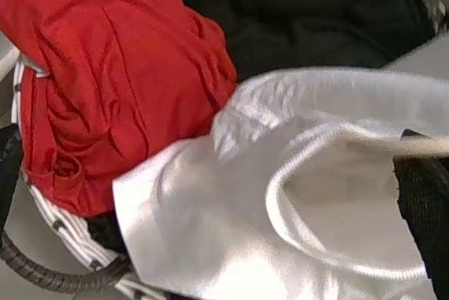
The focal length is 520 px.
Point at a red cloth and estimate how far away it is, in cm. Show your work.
Pixel: (88, 12)
Endpoints: (22, 86), (224, 41)
Span in pixels = sqrt((224 - 22)**2 + (86 - 41)**2) = 207 px
Actual span ~ 16.1 cm
Depth = focal length * actual span / span in pixels = 520 * 16.1 / 207 = 40.4 cm
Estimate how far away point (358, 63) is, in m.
0.421
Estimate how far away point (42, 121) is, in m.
0.399
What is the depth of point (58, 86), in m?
0.382
